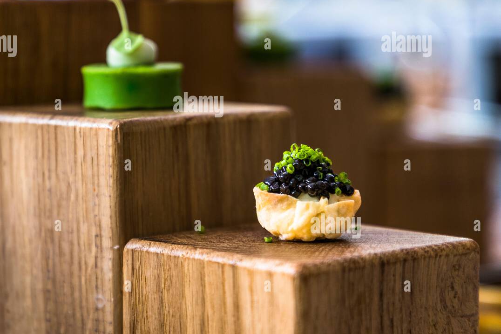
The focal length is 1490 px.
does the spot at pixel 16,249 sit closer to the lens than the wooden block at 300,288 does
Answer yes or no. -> No.
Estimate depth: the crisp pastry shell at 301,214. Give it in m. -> Looks like 0.563 m.
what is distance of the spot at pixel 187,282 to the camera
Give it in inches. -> 22.2 in from the camera.
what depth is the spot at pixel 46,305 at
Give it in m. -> 0.634 m, roughly.
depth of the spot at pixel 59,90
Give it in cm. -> 70.2 cm or so.
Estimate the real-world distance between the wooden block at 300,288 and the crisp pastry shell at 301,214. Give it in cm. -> It comes to 4.6 cm.
